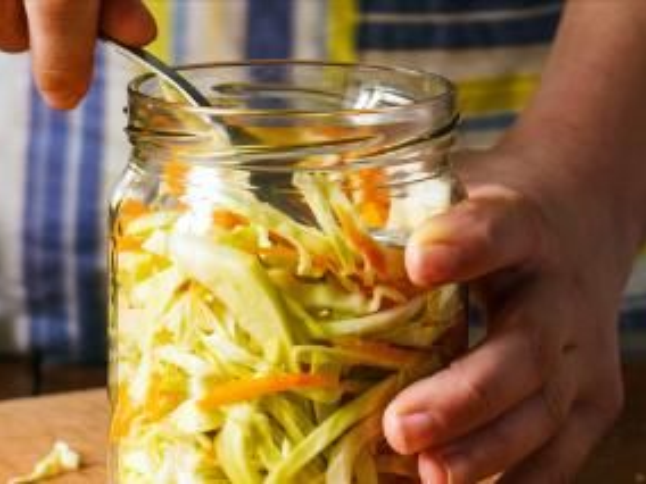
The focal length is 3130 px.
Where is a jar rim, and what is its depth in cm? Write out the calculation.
Pixel: (410, 105)
Edge pixels: (128, 92), (456, 89)
Apparent size = sqrt((456 - 128)^2 + (92 - 89)^2) = 328 px
True size: about 8.1 cm
Depth = focal length * true size / apparent size = 3130 * 8.1 / 328 = 77.3 cm
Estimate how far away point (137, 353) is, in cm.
77.4
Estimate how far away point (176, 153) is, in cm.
76.3
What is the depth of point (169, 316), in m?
0.76
